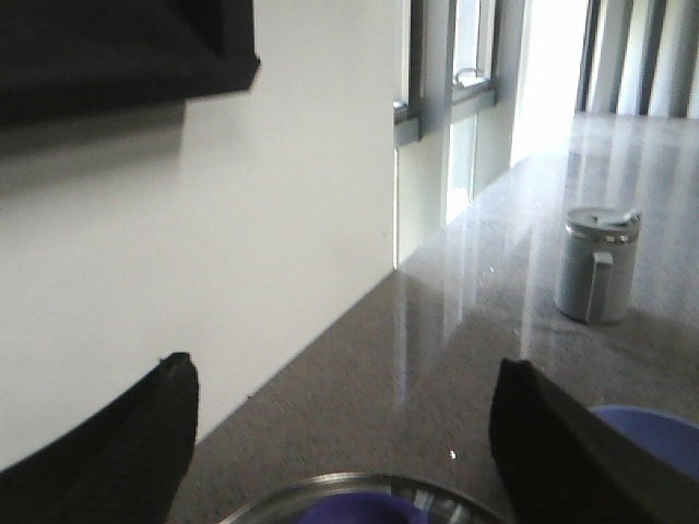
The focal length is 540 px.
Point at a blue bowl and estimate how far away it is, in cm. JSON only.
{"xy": [365, 507], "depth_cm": 24.9}
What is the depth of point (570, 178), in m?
1.26
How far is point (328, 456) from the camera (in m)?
0.46
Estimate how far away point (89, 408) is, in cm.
37.3
